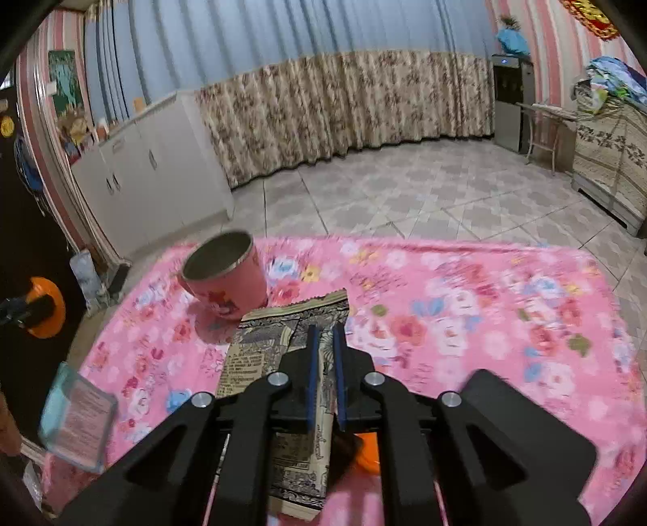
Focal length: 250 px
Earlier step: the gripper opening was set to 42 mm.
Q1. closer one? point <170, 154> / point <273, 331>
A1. point <273, 331>

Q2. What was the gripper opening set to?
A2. 42 mm

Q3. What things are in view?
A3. A pink mug, a folded newspaper piece, a floral tablecloth, a clear teal-edged container, a white cabinet, curtains, a small side table and a black gripper.

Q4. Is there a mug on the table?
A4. Yes, there is.

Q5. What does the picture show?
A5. A black gripper reaches over a pink floral tablecloth toward a piece of folded newspaper beside a mug, in a room with tiled flooring and long curtains.

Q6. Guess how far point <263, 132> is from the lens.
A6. roughly 180.1 centimeters

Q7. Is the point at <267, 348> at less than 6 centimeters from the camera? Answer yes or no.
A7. no

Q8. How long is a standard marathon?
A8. A standard marathon is about 42.2 kilometres long.

